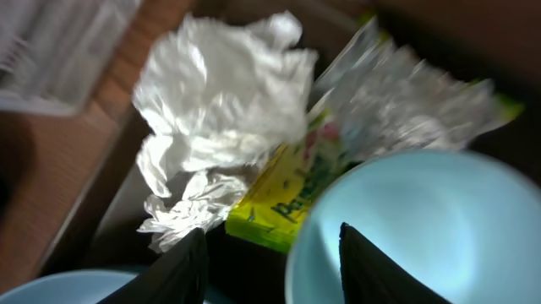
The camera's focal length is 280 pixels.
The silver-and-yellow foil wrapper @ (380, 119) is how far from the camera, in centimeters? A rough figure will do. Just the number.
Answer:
15
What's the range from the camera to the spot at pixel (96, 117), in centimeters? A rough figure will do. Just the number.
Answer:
18
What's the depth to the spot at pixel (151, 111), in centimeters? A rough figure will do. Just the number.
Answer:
10
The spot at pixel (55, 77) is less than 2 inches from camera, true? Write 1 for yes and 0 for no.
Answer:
0
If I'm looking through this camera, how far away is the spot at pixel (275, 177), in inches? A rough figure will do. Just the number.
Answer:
5
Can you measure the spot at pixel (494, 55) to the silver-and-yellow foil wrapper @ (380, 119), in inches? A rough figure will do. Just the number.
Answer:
3
